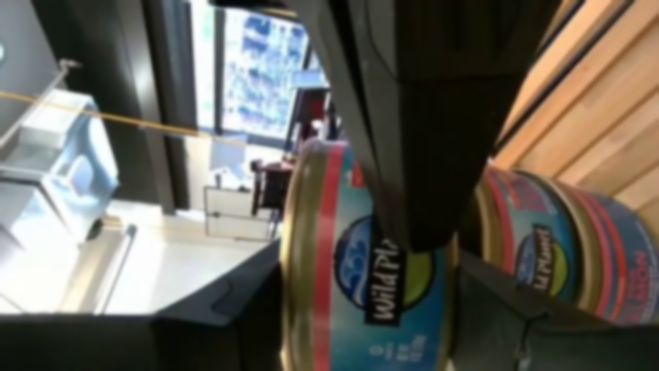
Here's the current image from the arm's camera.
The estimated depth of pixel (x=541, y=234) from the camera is 0.11 meters.
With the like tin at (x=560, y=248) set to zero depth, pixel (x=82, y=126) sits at 3.03 meters.
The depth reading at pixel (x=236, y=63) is 3.19 meters.
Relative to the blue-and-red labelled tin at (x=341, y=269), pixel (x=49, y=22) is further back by 2.81 meters.
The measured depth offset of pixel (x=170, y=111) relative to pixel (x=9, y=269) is 1.04 meters.
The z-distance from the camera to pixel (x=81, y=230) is 3.29 meters.
